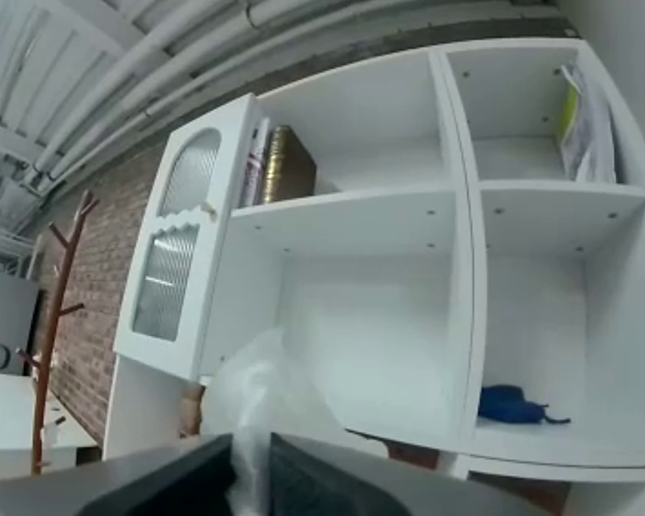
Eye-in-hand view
camera range to pixel (235, 327) = 0.51 meters.
pixel (28, 335) depth = 1.38 meters.
pixel (29, 137) z-depth = 1.77 meters.
pixel (447, 382) vs pixel (66, 178) nearer = Pixel (447, 382).
depth reading for pixel (173, 282) = 0.50 meters.
depth reading for pixel (144, 140) = 1.56 meters.
straight-line distance pixel (173, 282) to pixel (28, 335) = 2.35 meters.
